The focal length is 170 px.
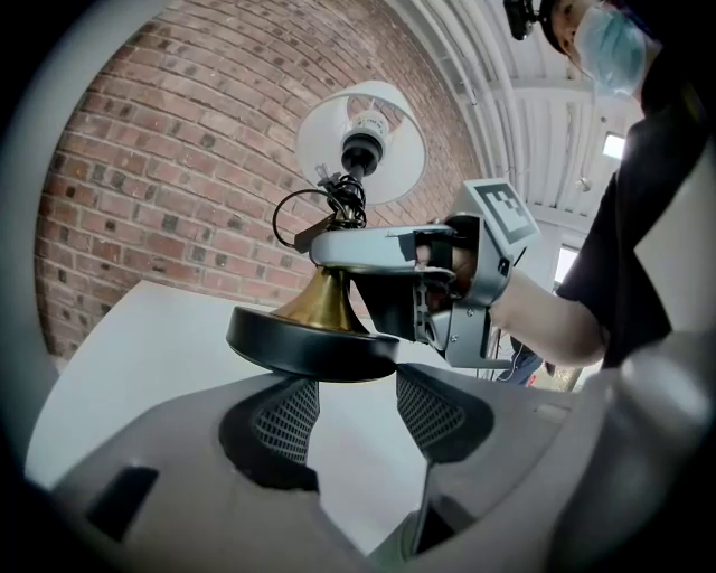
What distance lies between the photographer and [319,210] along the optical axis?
0.547 meters

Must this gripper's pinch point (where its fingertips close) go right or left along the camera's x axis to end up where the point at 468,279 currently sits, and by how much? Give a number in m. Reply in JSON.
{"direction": "right", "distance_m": 0.071}

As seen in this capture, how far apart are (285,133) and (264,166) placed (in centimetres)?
12.4

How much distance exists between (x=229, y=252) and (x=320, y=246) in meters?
0.455

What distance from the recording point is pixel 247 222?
1.377 feet

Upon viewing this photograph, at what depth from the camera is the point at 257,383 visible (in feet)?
0.195

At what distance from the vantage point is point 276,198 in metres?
0.448

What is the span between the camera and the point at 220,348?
27.1cm

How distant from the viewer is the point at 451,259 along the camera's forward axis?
0.373 ft

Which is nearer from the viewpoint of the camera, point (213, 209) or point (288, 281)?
point (213, 209)

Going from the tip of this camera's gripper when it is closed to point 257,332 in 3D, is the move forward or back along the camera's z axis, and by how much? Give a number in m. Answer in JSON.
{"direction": "back", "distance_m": 0.037}

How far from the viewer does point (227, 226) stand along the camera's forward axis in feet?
1.273

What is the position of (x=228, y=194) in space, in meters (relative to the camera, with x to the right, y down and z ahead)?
(-0.351, -0.246, 0.360)

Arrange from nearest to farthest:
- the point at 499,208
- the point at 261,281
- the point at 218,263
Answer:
the point at 499,208, the point at 218,263, the point at 261,281

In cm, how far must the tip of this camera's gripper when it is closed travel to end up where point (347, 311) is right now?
3.9

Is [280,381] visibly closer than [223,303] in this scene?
Yes

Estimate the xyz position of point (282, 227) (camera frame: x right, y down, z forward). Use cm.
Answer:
(-23.8, -18.0, 49.0)

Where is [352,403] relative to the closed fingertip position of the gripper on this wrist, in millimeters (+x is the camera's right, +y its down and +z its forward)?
(-19, 205, 213)

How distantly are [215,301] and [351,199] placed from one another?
0.495 metres

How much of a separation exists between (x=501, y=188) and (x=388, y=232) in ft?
0.362

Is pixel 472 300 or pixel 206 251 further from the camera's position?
pixel 206 251

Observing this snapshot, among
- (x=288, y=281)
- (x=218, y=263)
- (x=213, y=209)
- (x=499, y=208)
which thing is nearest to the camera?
(x=499, y=208)

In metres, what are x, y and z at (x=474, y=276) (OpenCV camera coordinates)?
(0.073, -0.005, 0.094)

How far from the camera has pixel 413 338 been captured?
0.527 ft

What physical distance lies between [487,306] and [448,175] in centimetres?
129.3

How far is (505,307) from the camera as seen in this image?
0.373 ft

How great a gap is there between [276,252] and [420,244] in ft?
1.644
